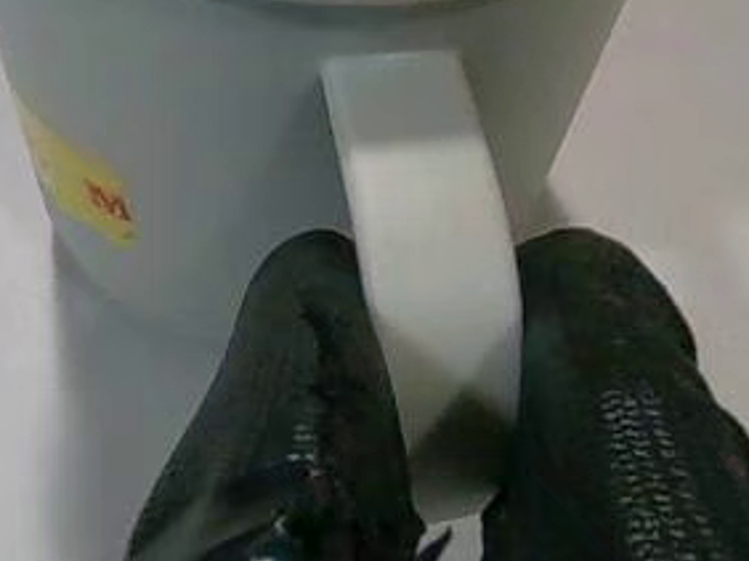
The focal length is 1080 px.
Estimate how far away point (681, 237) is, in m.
0.190
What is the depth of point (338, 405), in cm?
6.6
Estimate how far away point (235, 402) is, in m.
0.068
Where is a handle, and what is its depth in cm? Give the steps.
Location: (428, 219)
Endpoints: (395, 54), (485, 497)
Apparent span = √((485 − 395)² + (497 − 54)²) = 452 px
Physical span ≈ 3.6 cm
Distance from the camera = focal length × physical span / apparent span = 1080 × 3.6 / 452 = 8.6 cm
